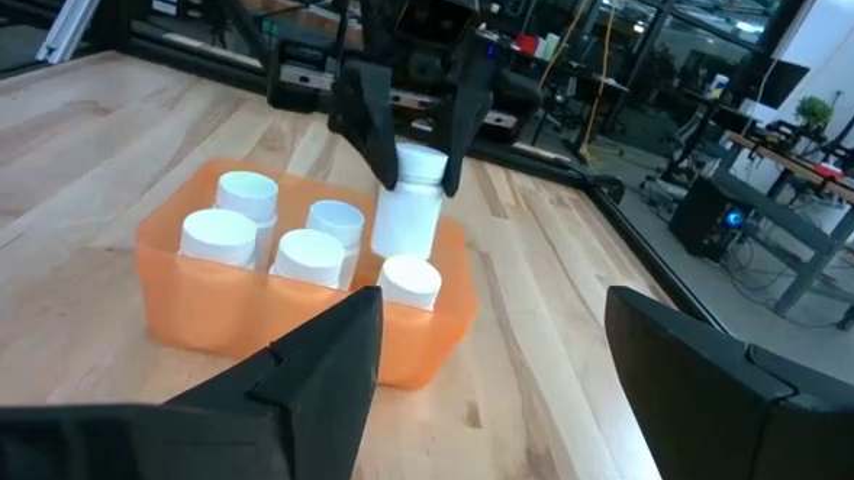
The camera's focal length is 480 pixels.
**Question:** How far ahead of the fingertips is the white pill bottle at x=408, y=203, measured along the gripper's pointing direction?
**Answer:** Around 16.6 centimeters.

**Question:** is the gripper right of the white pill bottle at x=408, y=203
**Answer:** Yes.

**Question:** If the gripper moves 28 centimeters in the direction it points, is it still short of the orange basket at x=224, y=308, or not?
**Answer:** No.

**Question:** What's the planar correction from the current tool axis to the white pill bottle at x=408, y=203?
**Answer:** Left: 4.0 centimeters / down: 2.5 centimeters.

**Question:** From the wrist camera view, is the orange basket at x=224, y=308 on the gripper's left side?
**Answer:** Yes.

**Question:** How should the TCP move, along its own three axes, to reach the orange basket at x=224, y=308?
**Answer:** Left: 13.2 centimeters / down: 6.7 centimeters / forward: 11.8 centimeters.

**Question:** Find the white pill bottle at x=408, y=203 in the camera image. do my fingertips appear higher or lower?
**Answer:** Lower.

